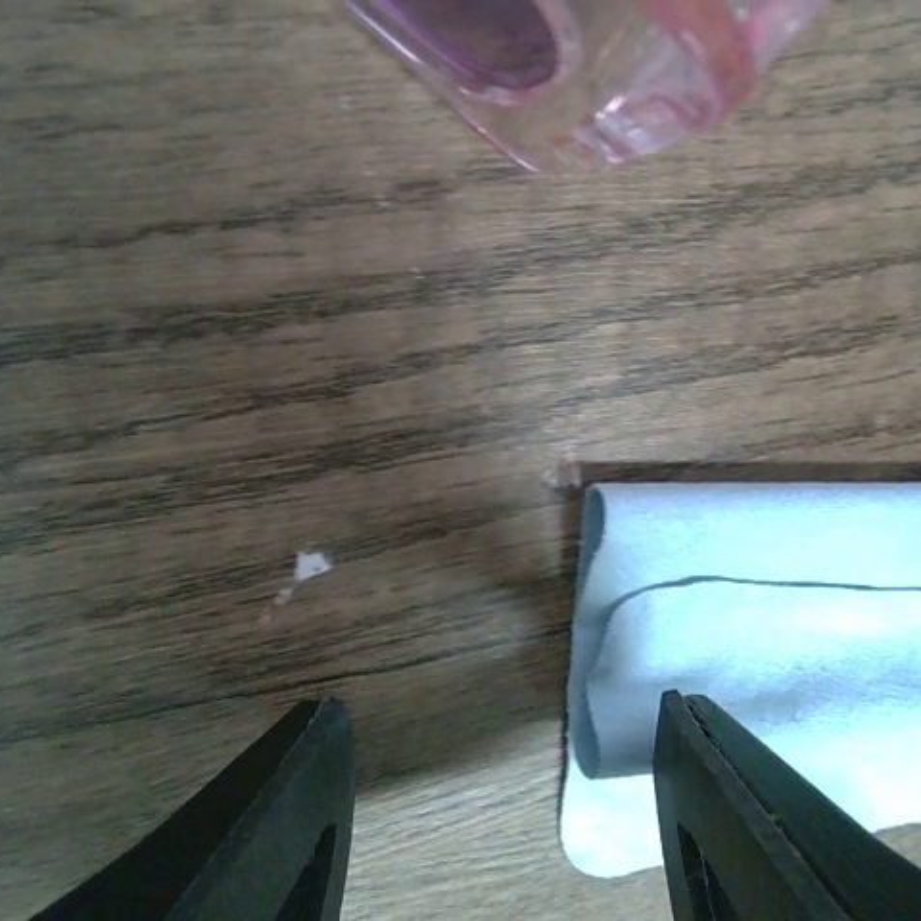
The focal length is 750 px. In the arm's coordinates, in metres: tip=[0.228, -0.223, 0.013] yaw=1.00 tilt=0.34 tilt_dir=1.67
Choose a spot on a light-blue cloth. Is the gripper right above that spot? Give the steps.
Light-blue cloth: at (904, 634)
Spot straight below the gripper: (489, 708)
Offset right in the picture ≈ 0.065 m
Offset up in the picture ≈ 0.004 m
Picture right, in the arm's axes = (cos(yaw), sin(yaw)) = (cos(1.00), sin(1.00)) = (0.540, 0.841)
Picture up, in the arm's axes = (-sin(yaw), cos(yaw)) = (-0.841, 0.540)
Move = offset right × picture right + offset up × picture up = 0.065 × (0.540, 0.841) + 0.004 × (-0.841, 0.540) = (0.032, 0.057) m
Goal = tip + move = (0.228, -0.223) + (0.032, 0.057) = (0.260, -0.166) m
Length of the move = √(0.032² + 0.057²) = 0.065 m
Lined up (within 0.02 m)? 0.065 ≥ 0.02, so no
